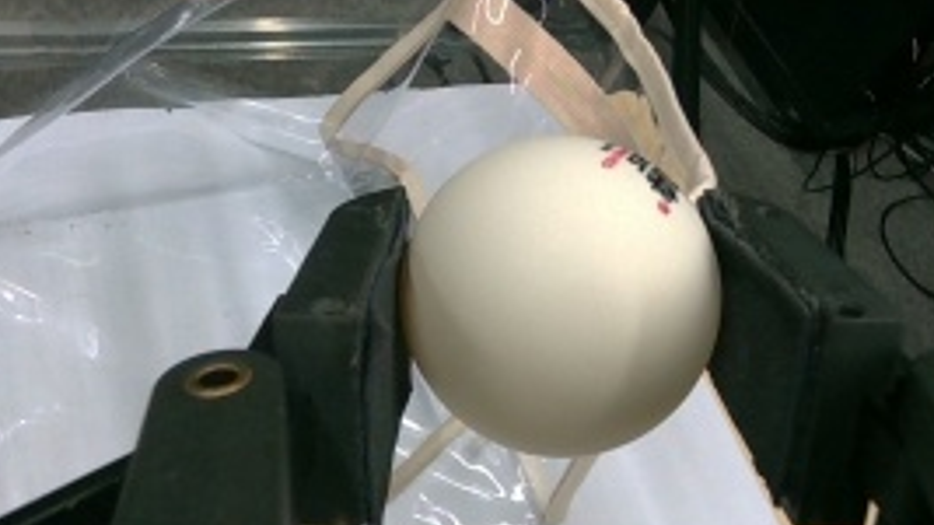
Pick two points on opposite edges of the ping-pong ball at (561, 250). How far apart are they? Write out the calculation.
Real size ≈ 3.8 cm
Opposite edges: (561, 138), (561, 456)
Apparent size = 456 − 138 = 318 px
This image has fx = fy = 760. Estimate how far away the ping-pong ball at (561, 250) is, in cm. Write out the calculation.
Depth = focal length × real size ÷ apparent size = 760 × 3.8 ÷ 318 = 9.1 cm
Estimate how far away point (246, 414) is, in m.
0.064
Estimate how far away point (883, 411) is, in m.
0.072
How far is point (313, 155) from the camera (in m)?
0.405
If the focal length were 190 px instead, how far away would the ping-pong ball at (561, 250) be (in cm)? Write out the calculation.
Depth = focal length × real size ÷ apparent size = 190 × 3.8 ÷ 318 = 2.3 cm
